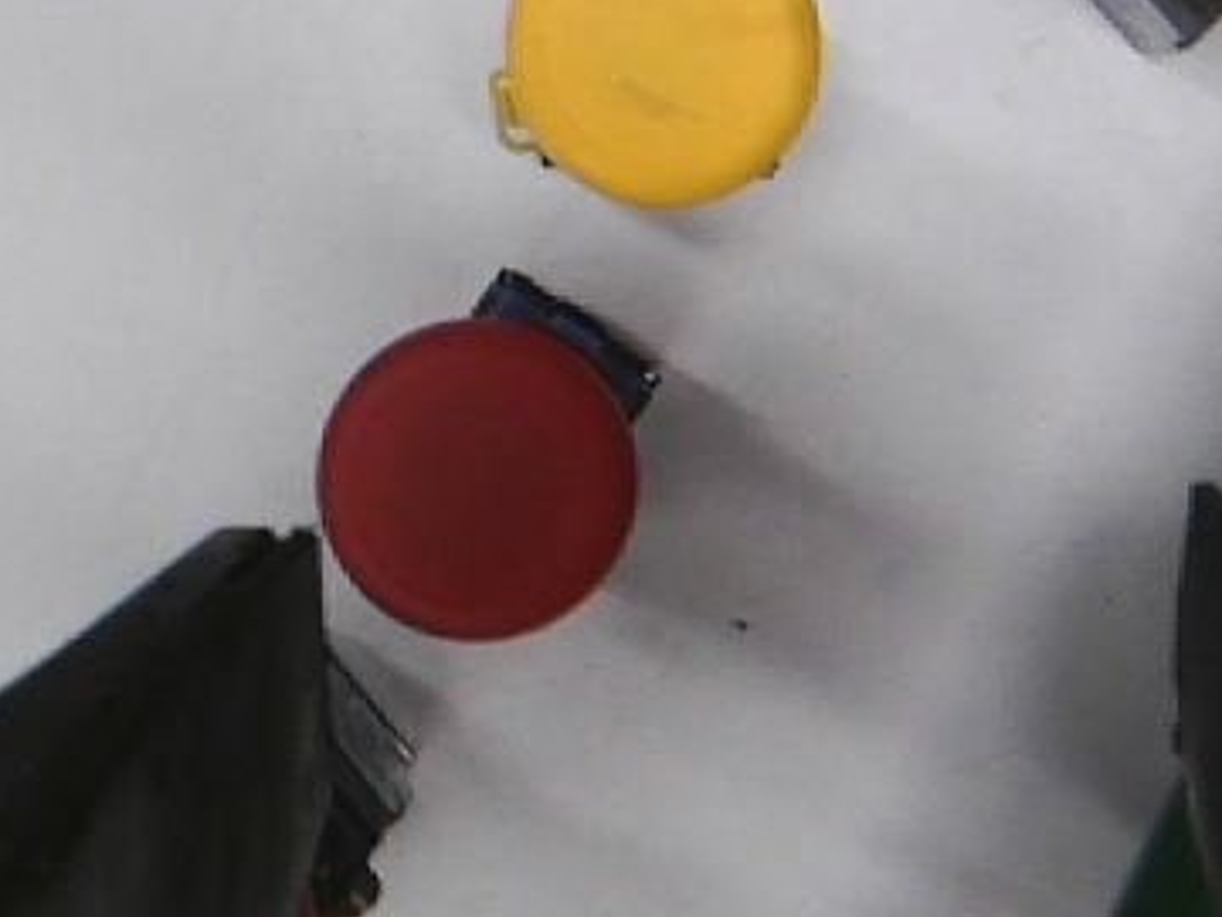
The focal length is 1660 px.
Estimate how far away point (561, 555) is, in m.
0.201
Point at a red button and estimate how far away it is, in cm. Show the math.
Pixel: (480, 480)
Edge pixels: (320, 478), (636, 478)
Span in the image = 636 - 320 = 316 px
Physical span ≈ 3.8 cm
Distance = focal length · physical span / span in the image = 1660 · 3.8 / 316 = 20.0 cm
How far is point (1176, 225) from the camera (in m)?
0.279
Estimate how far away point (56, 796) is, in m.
0.079
